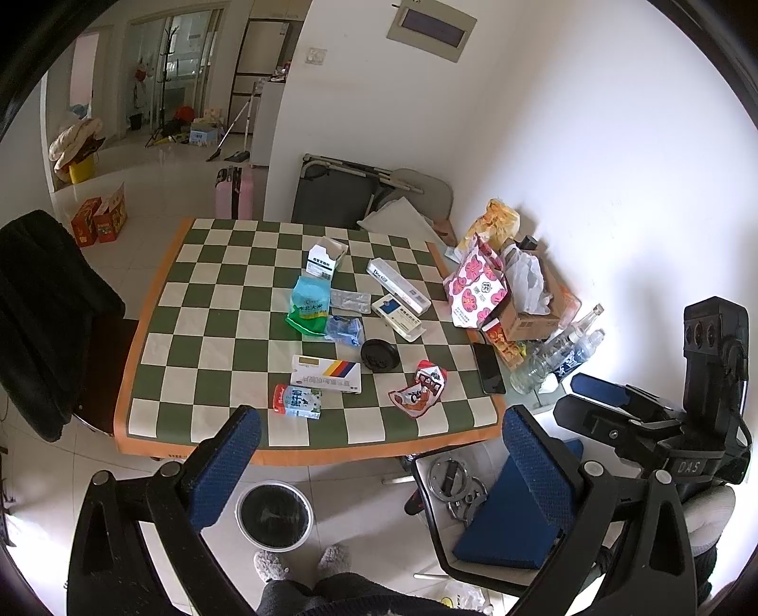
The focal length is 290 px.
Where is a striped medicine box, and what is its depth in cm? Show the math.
Pixel: (327, 375)
Edge pixels: (292, 370), (360, 378)
Apparent span = √((360 − 292)² + (378 − 370)²) = 68 px
True span ≈ 14.2 cm
Distance = focal length × true span ÷ apparent span = 290 × 14.2 ÷ 68 = 60.6 cm
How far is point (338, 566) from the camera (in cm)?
79.2
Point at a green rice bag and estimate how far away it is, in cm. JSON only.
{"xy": [308, 308], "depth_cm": 62.8}
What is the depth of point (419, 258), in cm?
95.6
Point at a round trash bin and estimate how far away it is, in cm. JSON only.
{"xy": [275, 517], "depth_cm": 80.7}
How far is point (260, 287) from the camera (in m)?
0.666
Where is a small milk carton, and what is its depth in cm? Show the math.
Pixel: (297, 401)
Edge pixels: (272, 397), (321, 405)
Apparent span = √((321 − 272)² + (405 − 397)²) = 50 px
True span ≈ 8.9 cm
Distance = focal length × true span ÷ apparent span = 290 × 8.9 ÷ 50 = 51.6 cm
